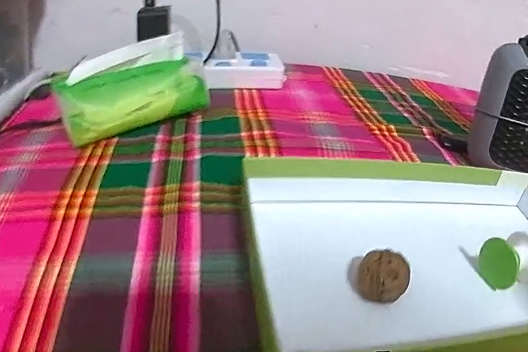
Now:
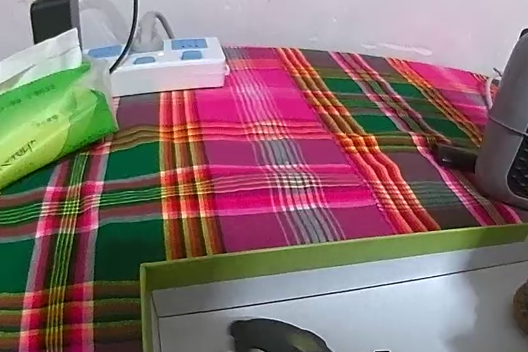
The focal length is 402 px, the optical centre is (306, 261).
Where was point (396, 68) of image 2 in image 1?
[416, 85]
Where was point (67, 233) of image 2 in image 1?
[177, 160]
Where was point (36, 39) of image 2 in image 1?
[140, 38]
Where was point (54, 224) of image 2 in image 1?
[166, 154]
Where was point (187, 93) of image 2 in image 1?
[255, 91]
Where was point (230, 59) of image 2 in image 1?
[286, 71]
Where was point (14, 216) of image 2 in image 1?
[132, 149]
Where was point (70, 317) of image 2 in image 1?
[184, 200]
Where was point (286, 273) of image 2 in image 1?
[331, 179]
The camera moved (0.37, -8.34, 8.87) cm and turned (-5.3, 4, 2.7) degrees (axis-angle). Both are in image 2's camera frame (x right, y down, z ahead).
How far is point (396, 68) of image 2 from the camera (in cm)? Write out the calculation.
Same point in image 1: (416, 85)
Lens distortion: too large to triangulate
Estimated depth ≈ 43.4 cm
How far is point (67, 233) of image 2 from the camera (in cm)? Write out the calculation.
Same point in image 1: (177, 160)
Lens distortion: too large to triangulate
Estimated depth ≈ 18.5 cm
